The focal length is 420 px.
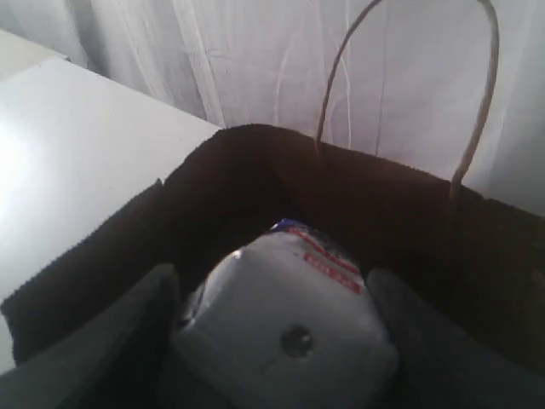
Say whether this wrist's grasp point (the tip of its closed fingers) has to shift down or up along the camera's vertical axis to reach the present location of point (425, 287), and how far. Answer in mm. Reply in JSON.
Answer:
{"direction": "down", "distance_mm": 26}

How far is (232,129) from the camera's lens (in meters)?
0.25

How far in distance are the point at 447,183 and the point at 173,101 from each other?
0.91 meters

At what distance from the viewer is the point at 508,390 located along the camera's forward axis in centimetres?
6.4

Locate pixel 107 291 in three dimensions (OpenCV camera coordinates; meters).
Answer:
(-0.077, 0.049, 0.198)

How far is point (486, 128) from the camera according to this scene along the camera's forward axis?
0.50 meters

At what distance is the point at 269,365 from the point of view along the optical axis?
7.5cm

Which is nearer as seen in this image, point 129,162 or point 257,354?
point 257,354

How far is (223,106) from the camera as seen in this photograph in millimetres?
884

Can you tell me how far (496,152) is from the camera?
505 millimetres

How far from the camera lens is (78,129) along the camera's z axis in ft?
2.54

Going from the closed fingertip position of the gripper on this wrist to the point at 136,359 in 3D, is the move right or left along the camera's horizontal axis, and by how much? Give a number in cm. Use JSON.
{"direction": "left", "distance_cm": 2.7}

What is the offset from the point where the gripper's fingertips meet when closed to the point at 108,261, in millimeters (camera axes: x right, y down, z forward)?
(-76, 3, 79)

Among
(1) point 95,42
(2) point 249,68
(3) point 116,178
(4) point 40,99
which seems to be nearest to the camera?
(3) point 116,178

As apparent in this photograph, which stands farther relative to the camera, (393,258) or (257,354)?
(393,258)

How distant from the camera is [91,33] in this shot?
1113mm

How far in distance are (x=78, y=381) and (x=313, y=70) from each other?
62.6cm

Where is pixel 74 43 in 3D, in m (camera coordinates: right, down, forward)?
(-0.562, -0.410, 1.209)

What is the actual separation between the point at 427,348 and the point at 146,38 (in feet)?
3.20

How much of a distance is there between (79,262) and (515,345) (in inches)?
8.35

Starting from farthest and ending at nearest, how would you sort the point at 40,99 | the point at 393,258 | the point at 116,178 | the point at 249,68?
the point at 40,99
the point at 249,68
the point at 116,178
the point at 393,258

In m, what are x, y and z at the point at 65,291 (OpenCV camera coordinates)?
(-0.088, 0.045, 0.181)

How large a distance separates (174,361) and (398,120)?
0.56m

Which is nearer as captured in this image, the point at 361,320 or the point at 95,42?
the point at 361,320

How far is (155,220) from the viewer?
0.22 metres

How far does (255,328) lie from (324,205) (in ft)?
0.60

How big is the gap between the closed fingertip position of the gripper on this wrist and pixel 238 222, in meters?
0.16
